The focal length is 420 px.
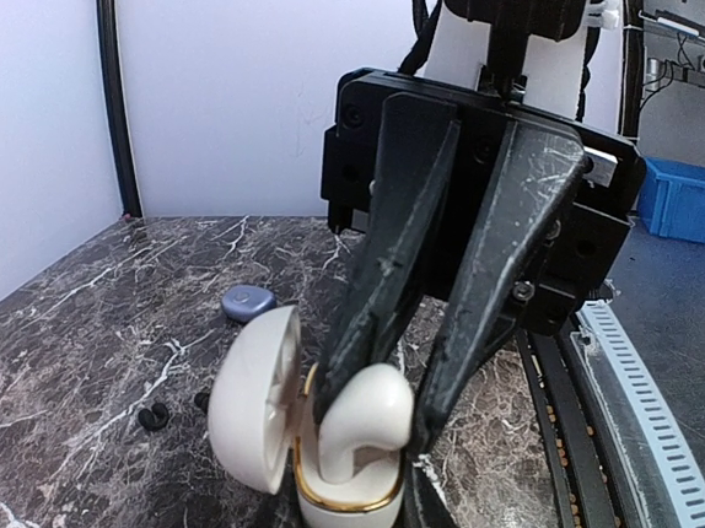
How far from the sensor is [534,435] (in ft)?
0.923

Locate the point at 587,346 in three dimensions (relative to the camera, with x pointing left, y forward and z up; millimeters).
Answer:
(-230, 363, -80)

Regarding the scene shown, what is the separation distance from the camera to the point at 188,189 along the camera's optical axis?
0.834m

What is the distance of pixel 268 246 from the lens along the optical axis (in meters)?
0.624

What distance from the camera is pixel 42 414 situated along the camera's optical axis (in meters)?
0.296

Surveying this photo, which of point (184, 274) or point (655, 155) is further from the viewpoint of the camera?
point (655, 155)

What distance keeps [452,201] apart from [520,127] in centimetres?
3.3

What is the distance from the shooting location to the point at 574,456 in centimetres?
25.8

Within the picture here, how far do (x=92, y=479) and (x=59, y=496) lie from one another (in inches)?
1.22

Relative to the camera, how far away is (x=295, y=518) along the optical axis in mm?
72

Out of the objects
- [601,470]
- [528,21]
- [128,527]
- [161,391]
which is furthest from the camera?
[161,391]

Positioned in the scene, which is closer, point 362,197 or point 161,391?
point 362,197

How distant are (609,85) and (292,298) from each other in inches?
26.21

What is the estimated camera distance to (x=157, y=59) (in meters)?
0.720

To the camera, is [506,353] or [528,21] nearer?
[528,21]

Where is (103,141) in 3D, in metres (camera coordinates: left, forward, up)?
(0.522, 0.755, 0.258)

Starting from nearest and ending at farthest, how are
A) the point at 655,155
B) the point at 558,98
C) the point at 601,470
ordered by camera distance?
the point at 558,98, the point at 601,470, the point at 655,155

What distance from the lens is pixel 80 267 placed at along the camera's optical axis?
1.912 feet

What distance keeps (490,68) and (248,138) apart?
719 millimetres

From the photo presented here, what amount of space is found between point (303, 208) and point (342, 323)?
29.79 inches

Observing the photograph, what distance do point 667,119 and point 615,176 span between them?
82.0 centimetres

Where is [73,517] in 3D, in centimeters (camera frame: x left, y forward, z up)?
(19.3, 21.0, -17.7)

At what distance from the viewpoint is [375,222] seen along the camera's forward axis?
0.083m
